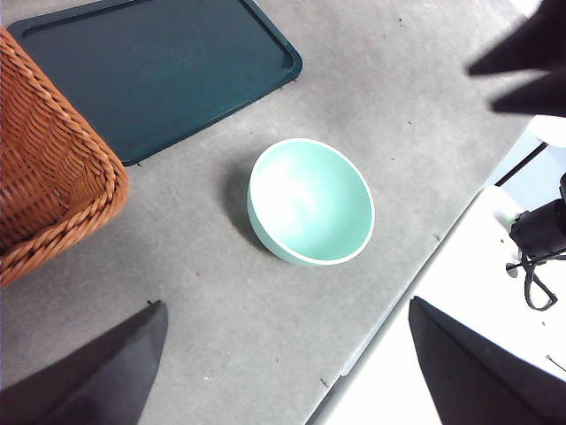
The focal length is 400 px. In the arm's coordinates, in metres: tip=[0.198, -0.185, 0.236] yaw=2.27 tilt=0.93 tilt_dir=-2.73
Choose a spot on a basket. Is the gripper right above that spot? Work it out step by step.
Basket: at (64, 186)
Spot straight below the gripper: (191, 389)
Error right in the picture: about -0.115 m
Error up in the picture: about 0.135 m
Picture right, in the arm's axes = (cos(yaw), sin(yaw)) = (cos(2.27), sin(2.27)) = (-0.644, 0.765)
Picture up, in the arm's axes = (-sin(yaw), cos(yaw)) = (-0.765, -0.644)
Move = error right * picture right + error up * picture up = -0.115 * (-0.644, 0.765) + 0.135 * (-0.765, -0.644) = (-0.029, -0.175) m
Target = tip + move = (0.198, -0.185) + (-0.029, -0.175) = (0.169, -0.360) m
Length of the move = sqrt((-0.029)^2 + (-0.175)^2) = 0.177 m
Lined up (within 0.02 m)? 0.177 >= 0.02, so no
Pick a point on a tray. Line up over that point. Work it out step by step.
Tray: at (152, 70)
Spot straight below the gripper: (191, 389)
Error right in the picture: about -0.074 m
Error up in the picture: about 0.285 m
Picture right, in the arm's axes = (cos(yaw), sin(yaw)) = (cos(2.27), sin(2.27)) = (-0.644, 0.765)
Picture up, in the arm's axes = (-sin(yaw), cos(yaw)) = (-0.765, -0.644)
Move = error right * picture right + error up * picture up = -0.074 * (-0.644, 0.765) + 0.285 * (-0.765, -0.644) = (-0.170, -0.240) m
Target = tip + move = (0.198, -0.185) + (-0.170, -0.240) = (0.028, -0.425) m
Length of the move = sqrt((-0.170)^2 + (-0.240)^2) = 0.294 m
Lined up before moving (within 0.02 m)? 0.294 >= 0.02, so no
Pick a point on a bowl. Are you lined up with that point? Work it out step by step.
Bowl: at (311, 212)
Spot straight below the gripper: (191, 389)
Error right in the picture: about 0.102 m
Error up in the picture: about 0.171 m
Picture right, in the arm's axes = (cos(yaw), sin(yaw)) = (cos(2.27), sin(2.27)) = (-0.644, 0.765)
Picture up, in the arm's axes = (-sin(yaw), cos(yaw)) = (-0.765, -0.644)
Move = error right * picture right + error up * picture up = 0.102 * (-0.644, 0.765) + 0.171 * (-0.765, -0.644) = (-0.197, -0.032) m
Target = tip + move = (0.198, -0.185) + (-0.197, -0.032) = (0.001, -0.217) m
Length of the move = sqrt((-0.197)^2 + (-0.032)^2) = 0.200 m
Lined up (within 0.02 m)? 0.200 >= 0.02, so no
